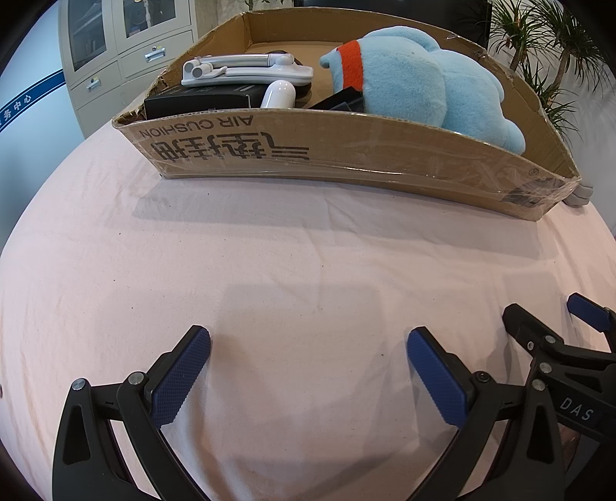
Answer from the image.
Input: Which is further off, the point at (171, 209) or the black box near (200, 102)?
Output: The point at (171, 209).
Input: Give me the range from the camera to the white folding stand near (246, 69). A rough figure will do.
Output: 5 inches.
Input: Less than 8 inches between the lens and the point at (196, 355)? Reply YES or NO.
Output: YES.
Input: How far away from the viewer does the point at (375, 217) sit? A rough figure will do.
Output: 6 inches.
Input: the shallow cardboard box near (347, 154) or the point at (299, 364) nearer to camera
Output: The point at (299, 364).
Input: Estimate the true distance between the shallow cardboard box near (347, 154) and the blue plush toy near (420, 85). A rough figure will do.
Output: 3 inches.
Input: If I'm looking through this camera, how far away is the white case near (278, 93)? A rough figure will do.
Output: 5 inches.
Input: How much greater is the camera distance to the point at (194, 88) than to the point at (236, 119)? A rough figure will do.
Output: 1 inch.
